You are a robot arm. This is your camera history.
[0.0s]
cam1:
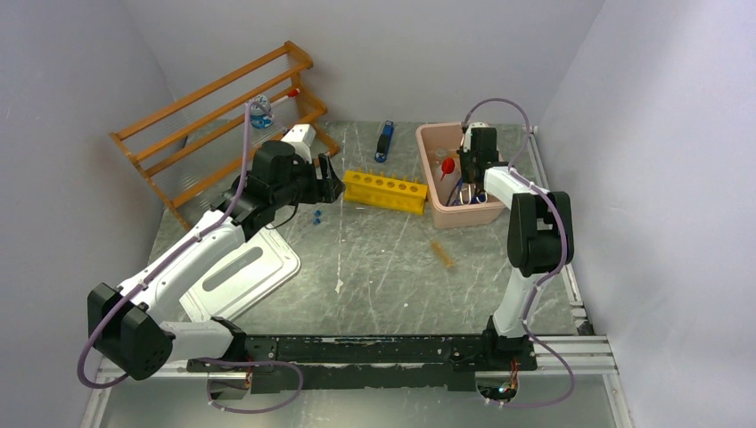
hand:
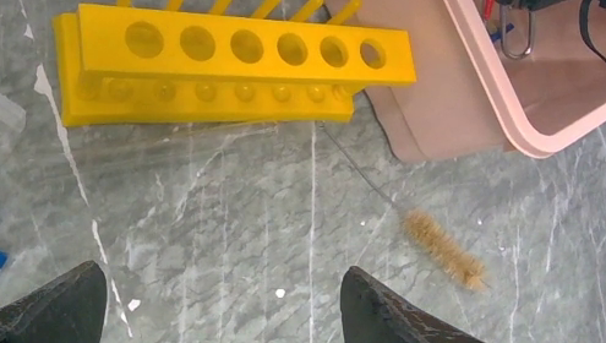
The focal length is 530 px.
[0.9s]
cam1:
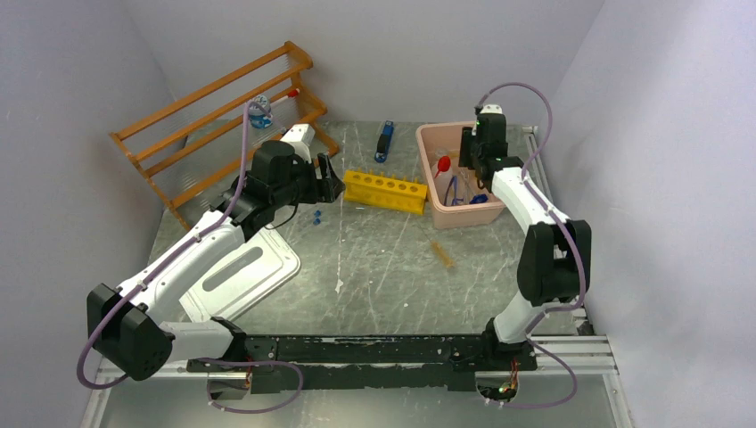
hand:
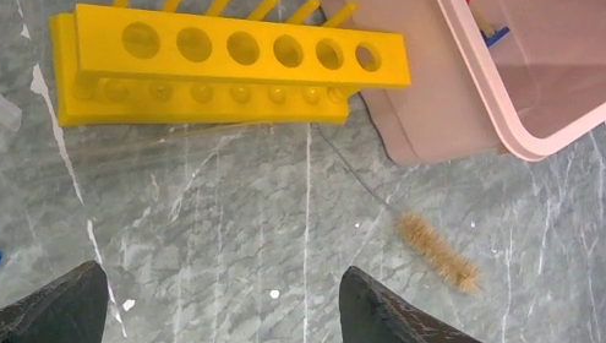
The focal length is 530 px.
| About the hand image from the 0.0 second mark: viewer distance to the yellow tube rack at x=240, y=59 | 13 inches. |
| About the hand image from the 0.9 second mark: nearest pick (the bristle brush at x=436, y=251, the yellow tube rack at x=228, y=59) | The yellow tube rack. |
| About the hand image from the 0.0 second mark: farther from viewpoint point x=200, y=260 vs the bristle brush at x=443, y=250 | The bristle brush at x=443, y=250. |
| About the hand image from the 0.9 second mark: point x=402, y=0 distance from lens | 15 inches. |
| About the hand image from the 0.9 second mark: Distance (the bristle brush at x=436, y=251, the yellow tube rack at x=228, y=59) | 11 inches. |
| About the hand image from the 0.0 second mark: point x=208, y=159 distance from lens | 16 inches. |
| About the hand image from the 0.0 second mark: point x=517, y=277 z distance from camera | 21 inches. |
